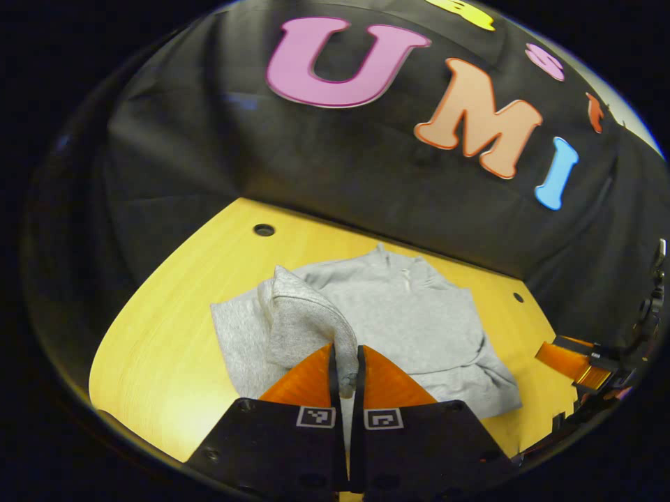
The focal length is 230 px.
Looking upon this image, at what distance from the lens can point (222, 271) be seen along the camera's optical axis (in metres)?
0.37

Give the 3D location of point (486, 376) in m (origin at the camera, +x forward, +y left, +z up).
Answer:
(0.281, -0.276, -0.266)

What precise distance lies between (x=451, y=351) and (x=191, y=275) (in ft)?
1.62

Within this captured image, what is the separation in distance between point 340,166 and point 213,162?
0.34 metres

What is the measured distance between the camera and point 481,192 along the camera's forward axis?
0.47 meters

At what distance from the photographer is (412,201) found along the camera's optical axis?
0.52m

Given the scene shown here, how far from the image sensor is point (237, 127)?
0.43 metres

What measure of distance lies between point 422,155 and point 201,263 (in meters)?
0.53

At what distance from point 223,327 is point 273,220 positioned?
0.35m

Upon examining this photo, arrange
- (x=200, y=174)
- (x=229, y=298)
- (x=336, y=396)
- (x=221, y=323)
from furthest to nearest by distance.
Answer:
(x=200, y=174)
(x=229, y=298)
(x=221, y=323)
(x=336, y=396)

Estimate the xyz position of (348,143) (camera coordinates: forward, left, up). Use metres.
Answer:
(0.445, -0.026, 0.271)

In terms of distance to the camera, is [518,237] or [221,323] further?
[518,237]

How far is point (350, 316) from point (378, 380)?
0.28m

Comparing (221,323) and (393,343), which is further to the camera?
(393,343)

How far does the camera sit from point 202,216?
56.0 centimetres

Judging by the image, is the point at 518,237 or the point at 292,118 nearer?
the point at 292,118

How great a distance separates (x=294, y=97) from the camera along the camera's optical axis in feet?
1.23

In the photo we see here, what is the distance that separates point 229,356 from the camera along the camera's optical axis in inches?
9.34

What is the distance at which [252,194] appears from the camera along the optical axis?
1.865ft

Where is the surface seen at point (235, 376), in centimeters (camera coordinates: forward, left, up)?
(21.6, 12.7, -17.5)

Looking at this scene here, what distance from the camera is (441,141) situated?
40.5cm

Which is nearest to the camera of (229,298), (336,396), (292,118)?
(336,396)

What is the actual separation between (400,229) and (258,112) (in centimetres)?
49.7
